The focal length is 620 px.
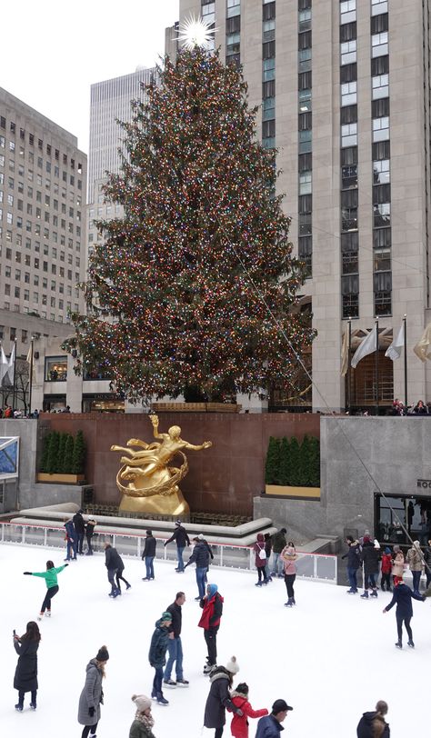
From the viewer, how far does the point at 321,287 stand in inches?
1847

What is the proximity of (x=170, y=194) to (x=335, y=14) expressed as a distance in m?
31.9

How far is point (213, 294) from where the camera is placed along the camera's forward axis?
987 inches

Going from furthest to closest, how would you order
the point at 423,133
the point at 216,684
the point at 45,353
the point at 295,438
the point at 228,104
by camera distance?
the point at 45,353 → the point at 423,133 → the point at 228,104 → the point at 295,438 → the point at 216,684

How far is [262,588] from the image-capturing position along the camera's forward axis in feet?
51.4

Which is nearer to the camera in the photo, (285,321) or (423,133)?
(285,321)

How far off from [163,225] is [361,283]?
24.2 metres

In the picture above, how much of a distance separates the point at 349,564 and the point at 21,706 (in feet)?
29.0

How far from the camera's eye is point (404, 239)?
1785 inches

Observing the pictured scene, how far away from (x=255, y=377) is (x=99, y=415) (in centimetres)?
697

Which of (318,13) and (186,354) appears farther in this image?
(318,13)

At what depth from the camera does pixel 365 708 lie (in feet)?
29.2

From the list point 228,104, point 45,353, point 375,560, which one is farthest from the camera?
point 45,353

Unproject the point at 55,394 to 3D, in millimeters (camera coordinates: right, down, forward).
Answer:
(-14198, 2306, 55594)

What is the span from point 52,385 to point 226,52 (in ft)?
107

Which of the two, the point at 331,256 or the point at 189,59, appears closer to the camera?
the point at 189,59

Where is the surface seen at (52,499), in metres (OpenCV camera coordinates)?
(-7.00, 5.60, 26.81)

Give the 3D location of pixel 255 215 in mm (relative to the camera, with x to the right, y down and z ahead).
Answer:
(1764, -6678, 27234)

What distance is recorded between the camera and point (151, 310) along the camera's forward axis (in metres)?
25.9

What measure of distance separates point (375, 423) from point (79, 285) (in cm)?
1515

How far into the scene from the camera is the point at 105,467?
86.4 feet

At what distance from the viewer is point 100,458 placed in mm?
26531

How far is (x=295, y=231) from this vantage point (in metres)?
48.1
